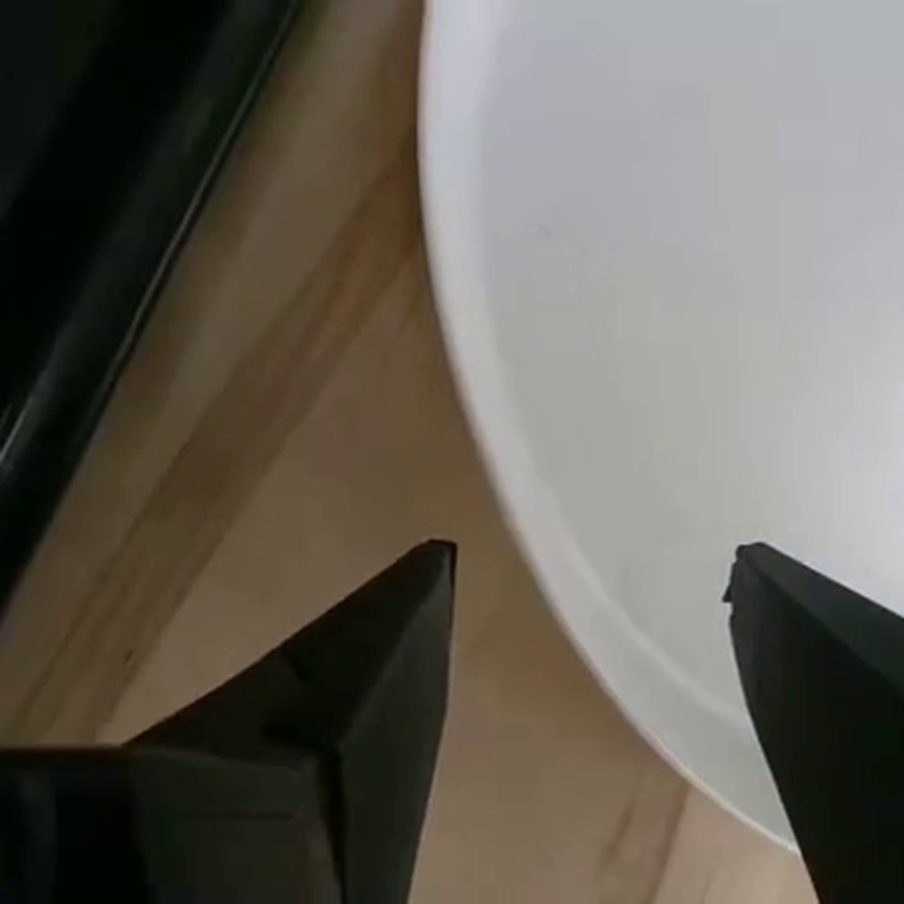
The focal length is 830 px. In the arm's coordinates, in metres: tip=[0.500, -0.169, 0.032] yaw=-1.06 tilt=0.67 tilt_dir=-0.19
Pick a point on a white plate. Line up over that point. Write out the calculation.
White plate: pixel (865, 279)
Spot straight below the gripper: (494, 583)
Offset right in the image ≈ 0.089 m
Offset up in the image ≈ 0.066 m
Image right, in the arm's axes = (cos(yaw), sin(yaw)) = (cos(-1.06), sin(-1.06)) = (0.489, -0.872)
Image up, in the arm's axes = (-sin(yaw), cos(yaw)) = (0.872, 0.489)
Move = offset right × image right + offset up × image up = 0.089 × (0.489, -0.872) + 0.066 × (0.872, 0.489) = (0.101, -0.045) m
New position = tip + move = (0.500, -0.169) + (0.101, -0.045) = (0.601, -0.214) m
Distance to move = √(0.101² + (-0.045)²) = 0.111 m
Lined up before moving (within 0.02 m)? 0.111 ≥ 0.02, so no
